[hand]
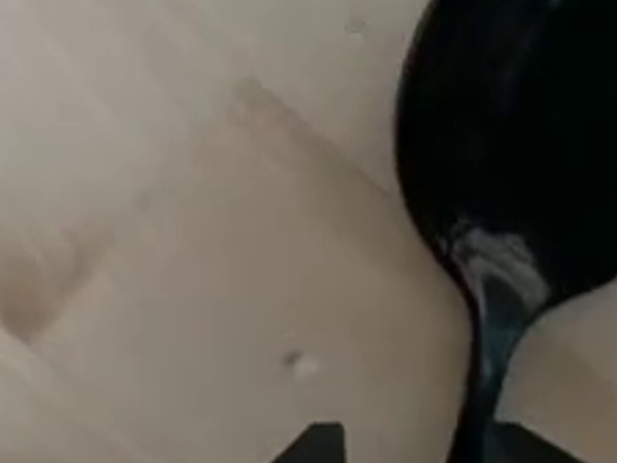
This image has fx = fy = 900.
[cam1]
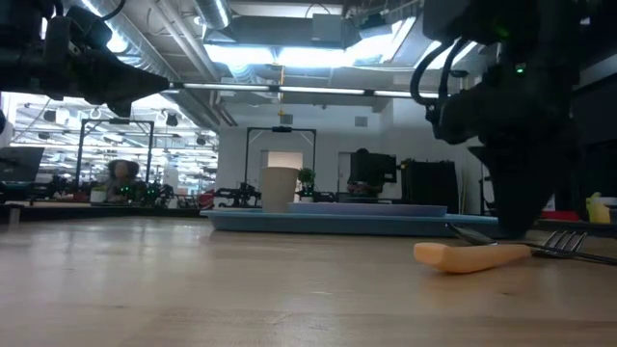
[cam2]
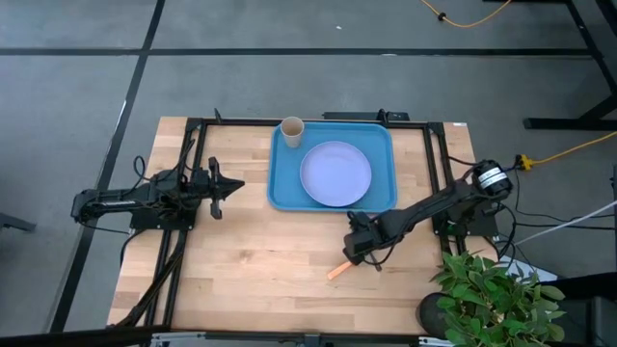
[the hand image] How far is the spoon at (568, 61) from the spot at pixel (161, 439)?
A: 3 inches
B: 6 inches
A: 3 inches
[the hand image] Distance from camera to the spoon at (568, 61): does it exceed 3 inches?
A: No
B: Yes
B: Yes
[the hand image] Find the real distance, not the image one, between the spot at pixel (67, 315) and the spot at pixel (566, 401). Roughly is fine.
3 inches
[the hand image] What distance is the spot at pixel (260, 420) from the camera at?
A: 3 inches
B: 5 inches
B: 5 inches
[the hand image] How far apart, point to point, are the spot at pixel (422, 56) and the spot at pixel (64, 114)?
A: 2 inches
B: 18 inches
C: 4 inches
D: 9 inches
A: 2 inches
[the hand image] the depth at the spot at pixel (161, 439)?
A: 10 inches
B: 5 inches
B: 5 inches
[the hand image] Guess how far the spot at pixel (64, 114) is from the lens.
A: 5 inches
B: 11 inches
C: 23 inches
A: 5 inches
